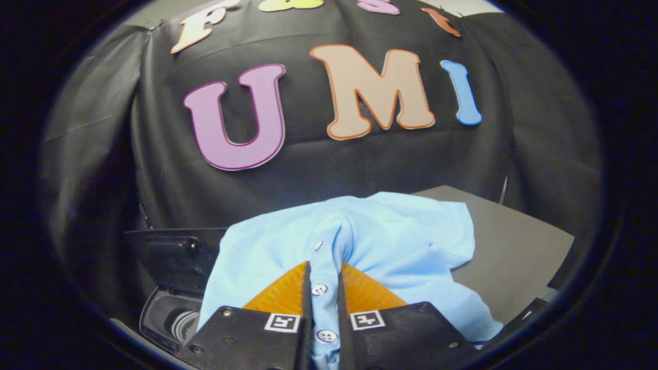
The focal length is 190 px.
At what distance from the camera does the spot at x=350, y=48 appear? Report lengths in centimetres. From the viewpoint of this photo, the spot at x=350, y=48 is 38.3 cm away.
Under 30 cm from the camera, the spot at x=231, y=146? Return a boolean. False
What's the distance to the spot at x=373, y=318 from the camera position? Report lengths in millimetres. The spot at x=373, y=318 is at a depth of 61 mm.
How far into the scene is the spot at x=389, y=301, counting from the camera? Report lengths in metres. The spot at x=389, y=301 sits 0.080 m from the camera.
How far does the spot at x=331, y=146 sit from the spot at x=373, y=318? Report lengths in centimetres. The actual distance between the spot at x=373, y=318 and the spot at x=331, y=146 is close to 45.0 cm.
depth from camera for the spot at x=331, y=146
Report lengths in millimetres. The spot at x=331, y=146 is at a depth of 475 mm.
